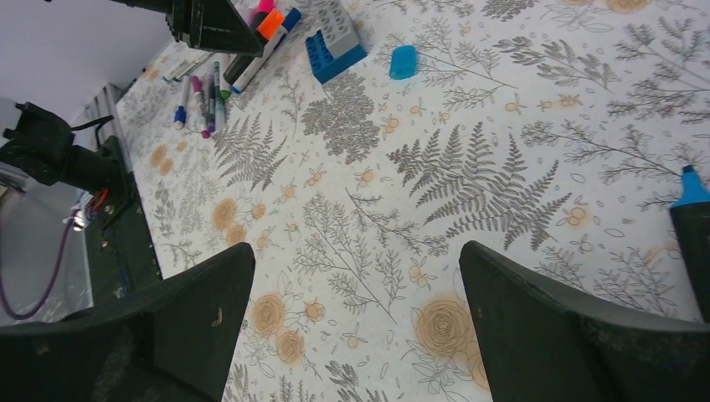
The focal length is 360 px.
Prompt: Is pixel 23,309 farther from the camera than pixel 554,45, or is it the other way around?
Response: pixel 23,309

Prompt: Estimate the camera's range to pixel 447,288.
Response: about 276 millimetres

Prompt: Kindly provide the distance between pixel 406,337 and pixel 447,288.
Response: about 49 millimetres

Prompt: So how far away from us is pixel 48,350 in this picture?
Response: about 52 millimetres

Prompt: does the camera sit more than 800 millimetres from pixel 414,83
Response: no

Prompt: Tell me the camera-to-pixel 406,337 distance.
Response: about 277 millimetres

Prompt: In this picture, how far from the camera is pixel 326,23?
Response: about 404 millimetres

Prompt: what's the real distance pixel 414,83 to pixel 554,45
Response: about 126 millimetres

